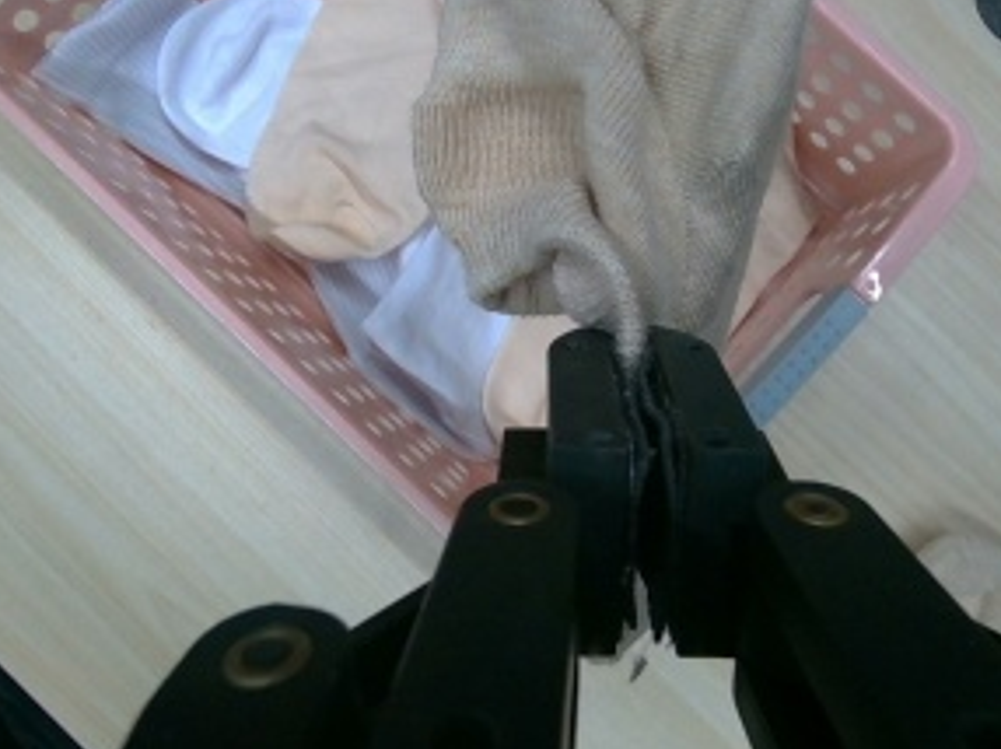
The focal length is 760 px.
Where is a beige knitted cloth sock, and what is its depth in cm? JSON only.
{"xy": [603, 106], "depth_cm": 11.3}
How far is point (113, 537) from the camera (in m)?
0.320
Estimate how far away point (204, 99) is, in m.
0.316
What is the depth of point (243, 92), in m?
0.319
